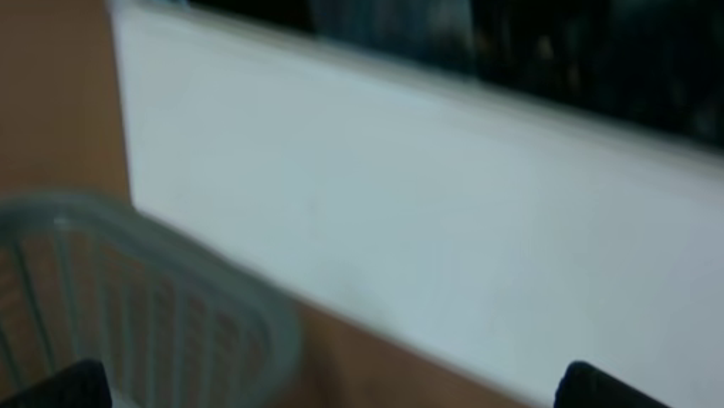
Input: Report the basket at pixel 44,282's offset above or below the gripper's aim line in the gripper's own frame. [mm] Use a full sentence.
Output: For the arm to point straight at the basket at pixel 44,282, its up/down shift in the gripper's own frame is 167 millimeters down.
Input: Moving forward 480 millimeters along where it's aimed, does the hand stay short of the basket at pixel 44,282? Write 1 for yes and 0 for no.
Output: 0
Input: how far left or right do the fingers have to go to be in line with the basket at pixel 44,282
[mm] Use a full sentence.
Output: Taken left-right from the claw, the basket at pixel 44,282 is located 269 millimeters to the left.
